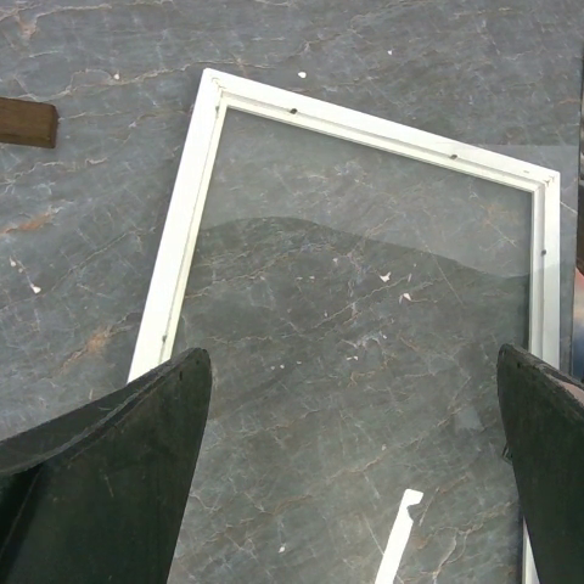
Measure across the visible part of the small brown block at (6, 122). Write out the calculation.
Physical span ≈ 3.2 cm
Edges: (4, 142), (10, 98)
Span in the image = √((10 - 4)² + (142 - 98)²) = 44 px
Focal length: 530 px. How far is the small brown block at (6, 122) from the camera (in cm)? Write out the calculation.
Distance from the camera = focal length · physical span / span in the image = 530 · 3.2 / 44 = 38.5 cm
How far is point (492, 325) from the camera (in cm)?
47.6
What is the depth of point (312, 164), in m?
0.460
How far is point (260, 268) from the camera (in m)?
0.424
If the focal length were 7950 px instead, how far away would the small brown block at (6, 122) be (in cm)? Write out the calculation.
Distance from the camera = focal length · physical span / span in the image = 7950 · 3.2 / 44 = 578.2 cm
